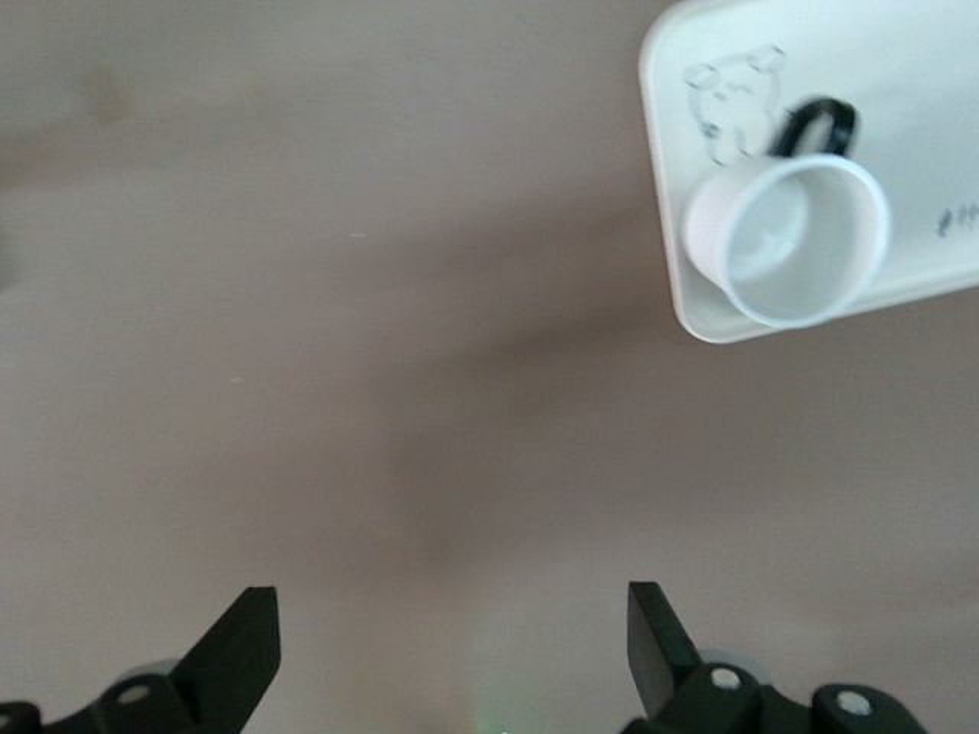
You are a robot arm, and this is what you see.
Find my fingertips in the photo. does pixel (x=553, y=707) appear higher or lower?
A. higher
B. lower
B
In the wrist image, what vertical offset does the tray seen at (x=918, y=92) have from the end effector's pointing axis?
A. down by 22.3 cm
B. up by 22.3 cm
B
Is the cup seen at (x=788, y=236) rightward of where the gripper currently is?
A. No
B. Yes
B
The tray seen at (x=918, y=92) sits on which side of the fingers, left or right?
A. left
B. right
B
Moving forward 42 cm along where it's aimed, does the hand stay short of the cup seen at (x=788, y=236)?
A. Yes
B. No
B
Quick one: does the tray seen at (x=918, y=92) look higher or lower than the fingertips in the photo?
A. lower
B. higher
B
